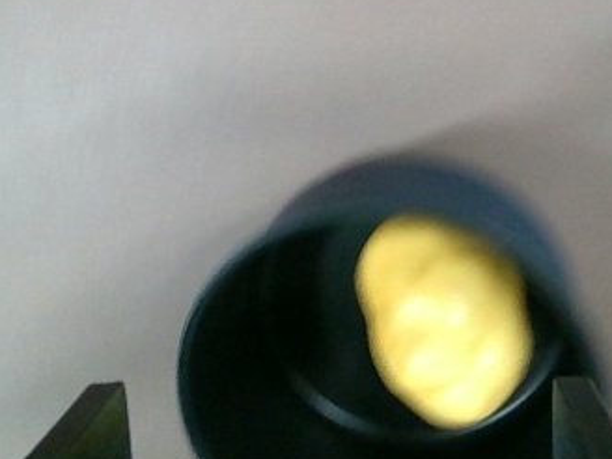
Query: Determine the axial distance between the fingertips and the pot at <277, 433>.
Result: 16.6 cm
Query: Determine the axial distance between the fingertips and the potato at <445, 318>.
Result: 12.4 cm
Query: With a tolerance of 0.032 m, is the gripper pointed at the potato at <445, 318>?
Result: no
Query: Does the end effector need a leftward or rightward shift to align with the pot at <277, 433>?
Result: left
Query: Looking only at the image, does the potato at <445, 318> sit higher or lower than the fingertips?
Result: higher
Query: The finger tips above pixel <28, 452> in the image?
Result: yes
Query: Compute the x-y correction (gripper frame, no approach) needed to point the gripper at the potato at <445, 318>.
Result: 3.5 cm right; 3.1 cm down
